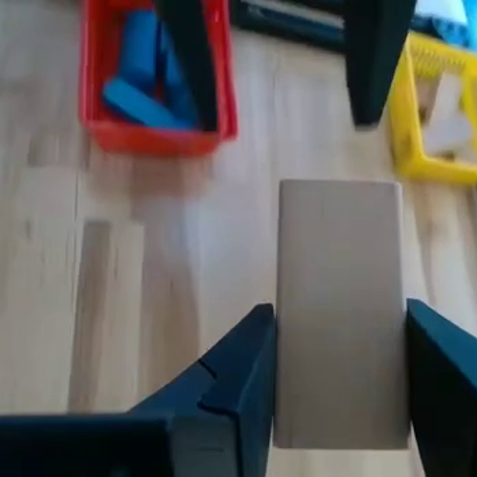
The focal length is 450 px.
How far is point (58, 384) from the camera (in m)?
0.296
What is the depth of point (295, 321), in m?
0.100
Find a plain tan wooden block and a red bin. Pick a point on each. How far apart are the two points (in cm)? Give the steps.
Plain tan wooden block: pixel (341, 387), depth ≈ 9.8 cm
Red bin: pixel (122, 135), depth ≈ 33.2 cm
Offset across the image ≈ 18.0 cm
Depth offset = 33.2 − 9.8 = 23.4 cm
Total distance = √(offset across the image² + depth offset²) = √(18.0² + 23.4²) = 29.5 cm
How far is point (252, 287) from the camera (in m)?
0.371
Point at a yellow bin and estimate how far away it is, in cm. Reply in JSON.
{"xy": [428, 59], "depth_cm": 48.8}
